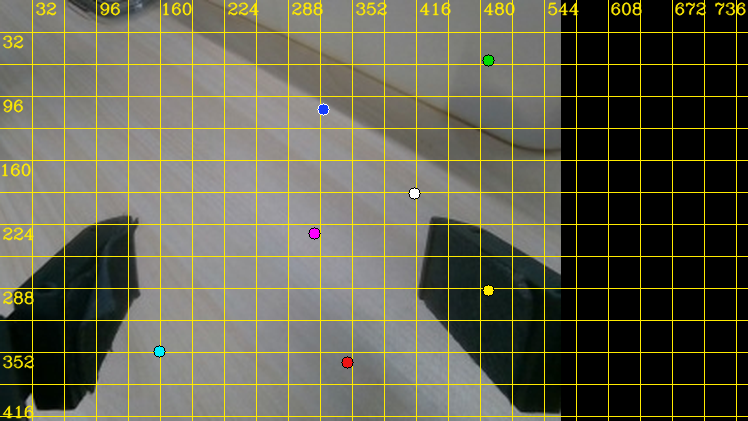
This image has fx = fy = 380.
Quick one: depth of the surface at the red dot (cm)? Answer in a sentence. The distance from the camera to the surface at the red dot is 15 cm.
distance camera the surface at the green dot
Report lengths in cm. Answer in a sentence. The surface at the green dot has a depth from the camera of 16 cm.
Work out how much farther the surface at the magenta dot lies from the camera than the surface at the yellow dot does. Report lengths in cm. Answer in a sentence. The difference in camera distance, the surface at the magenta dot minus the surface at the yellow dot, is 10 cm.
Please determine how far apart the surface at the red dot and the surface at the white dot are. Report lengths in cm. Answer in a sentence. The vector from the surface at the red dot to the surface at the white dot has a length of 8 cm.
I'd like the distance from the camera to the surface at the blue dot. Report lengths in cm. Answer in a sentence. By my estimate, the surface at the blue dot is 21 cm from the camera.
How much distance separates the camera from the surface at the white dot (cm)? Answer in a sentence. The camera depth at the surface at the white dot is 18 cm.
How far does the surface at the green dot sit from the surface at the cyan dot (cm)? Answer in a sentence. The actual distance between the surface at the cyan dot and the surface at the green dot is close to 18 cm.
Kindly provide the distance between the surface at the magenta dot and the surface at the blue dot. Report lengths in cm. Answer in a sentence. The real-world distance between the surface at the magenta dot and the surface at the blue dot is approximately 8 cm.
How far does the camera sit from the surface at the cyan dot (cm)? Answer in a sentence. The estimated depth of the surface at the cyan dot from the camera is 15 cm.
